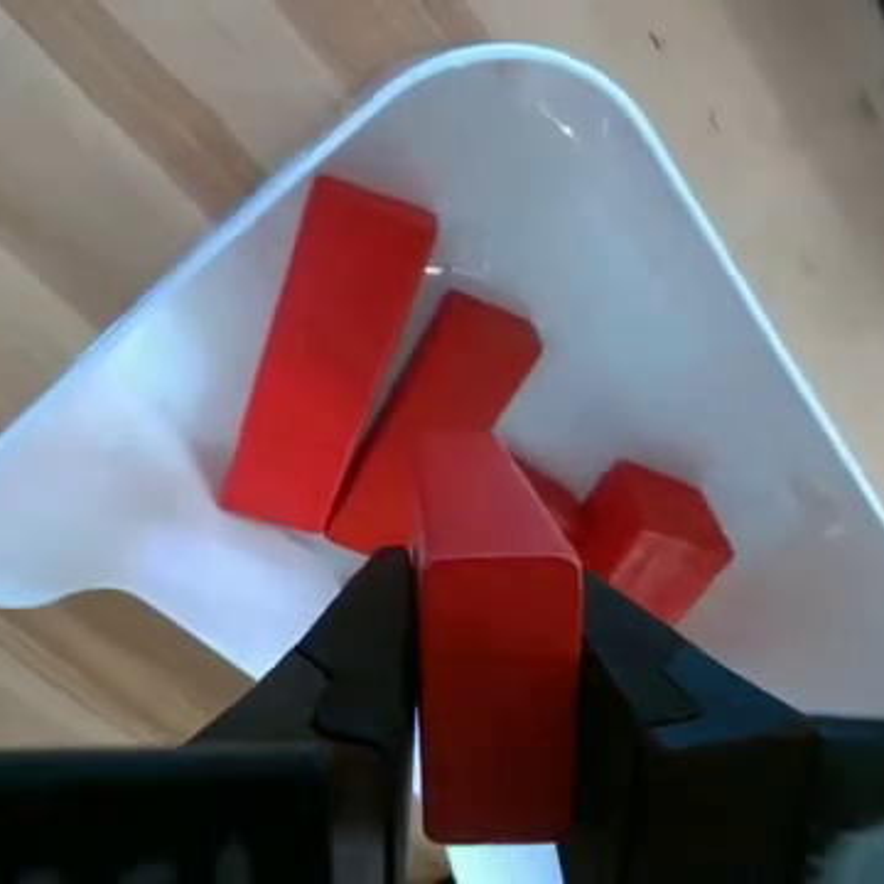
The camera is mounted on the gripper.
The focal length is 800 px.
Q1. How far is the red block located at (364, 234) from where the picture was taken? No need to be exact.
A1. 176 mm

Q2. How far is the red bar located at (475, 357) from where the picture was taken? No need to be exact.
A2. 196 mm

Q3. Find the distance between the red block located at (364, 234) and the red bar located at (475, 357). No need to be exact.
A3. 42 mm

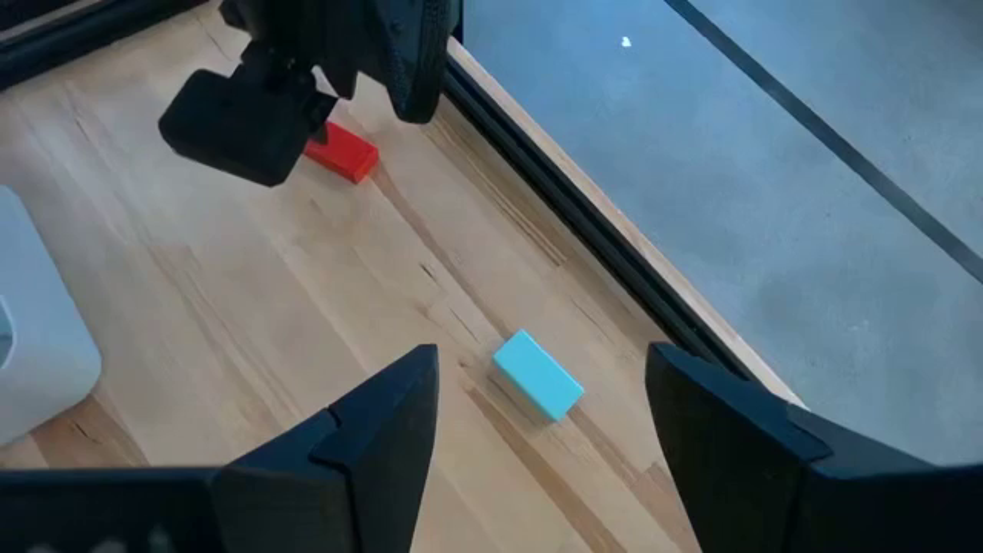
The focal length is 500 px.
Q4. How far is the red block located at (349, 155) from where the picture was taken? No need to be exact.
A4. 378 mm

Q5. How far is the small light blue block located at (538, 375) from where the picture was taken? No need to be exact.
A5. 335 mm

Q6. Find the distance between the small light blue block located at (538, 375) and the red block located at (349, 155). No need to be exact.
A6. 216 mm

